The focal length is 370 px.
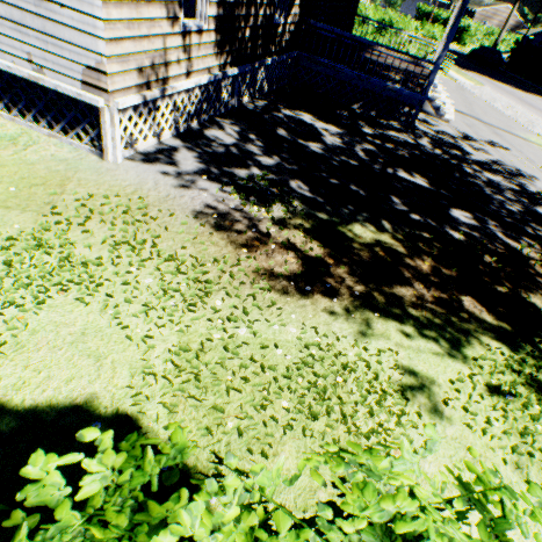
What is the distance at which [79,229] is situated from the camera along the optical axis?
5.50 meters

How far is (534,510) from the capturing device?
117 cm

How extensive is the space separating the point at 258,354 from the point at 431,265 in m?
4.14

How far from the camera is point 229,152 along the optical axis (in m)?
8.72

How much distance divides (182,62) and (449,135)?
1110cm

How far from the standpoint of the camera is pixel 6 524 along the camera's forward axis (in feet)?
3.57

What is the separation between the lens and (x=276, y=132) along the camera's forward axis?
10.4 m

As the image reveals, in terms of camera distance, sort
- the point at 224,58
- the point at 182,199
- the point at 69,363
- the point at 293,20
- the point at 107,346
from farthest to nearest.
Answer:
1. the point at 293,20
2. the point at 224,58
3. the point at 182,199
4. the point at 107,346
5. the point at 69,363

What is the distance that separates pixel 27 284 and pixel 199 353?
7.02 ft

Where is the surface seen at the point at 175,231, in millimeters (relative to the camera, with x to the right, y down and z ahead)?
(-1470, -584, 5945)

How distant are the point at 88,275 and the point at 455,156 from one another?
40.4 ft

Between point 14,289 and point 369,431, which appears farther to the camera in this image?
point 14,289

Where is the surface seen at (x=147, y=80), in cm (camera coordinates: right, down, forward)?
(-221, -339, 719)

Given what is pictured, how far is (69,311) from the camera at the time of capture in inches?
170

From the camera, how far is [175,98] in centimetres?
836

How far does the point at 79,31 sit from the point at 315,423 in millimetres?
6524

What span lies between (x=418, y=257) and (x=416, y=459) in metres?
6.20

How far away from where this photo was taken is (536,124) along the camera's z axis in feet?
68.6

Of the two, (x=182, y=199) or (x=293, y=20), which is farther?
(x=293, y=20)

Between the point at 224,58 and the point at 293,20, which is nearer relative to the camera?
the point at 224,58

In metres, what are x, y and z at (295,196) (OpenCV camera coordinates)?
(0.51, -1.48, 7.76)

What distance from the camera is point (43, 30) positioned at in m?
6.26

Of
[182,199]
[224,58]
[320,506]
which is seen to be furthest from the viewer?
[224,58]
